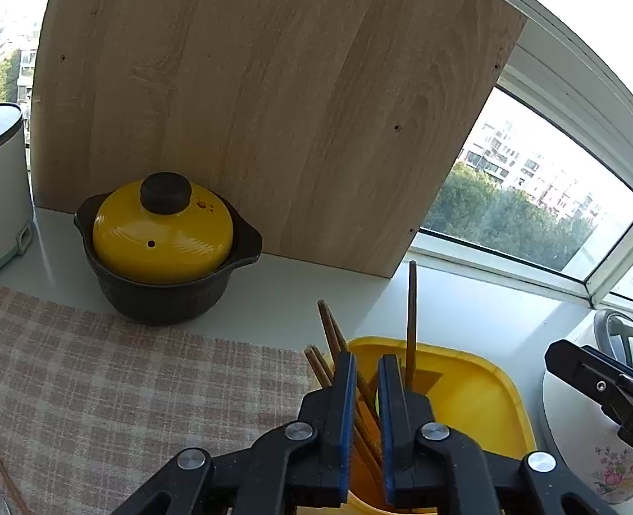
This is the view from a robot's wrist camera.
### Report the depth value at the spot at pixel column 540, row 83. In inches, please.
14

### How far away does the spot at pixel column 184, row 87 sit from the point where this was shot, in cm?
32

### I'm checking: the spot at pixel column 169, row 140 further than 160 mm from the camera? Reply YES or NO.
YES

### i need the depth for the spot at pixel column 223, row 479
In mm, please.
64

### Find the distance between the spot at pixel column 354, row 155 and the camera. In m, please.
0.39

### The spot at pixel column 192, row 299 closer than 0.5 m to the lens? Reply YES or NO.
YES

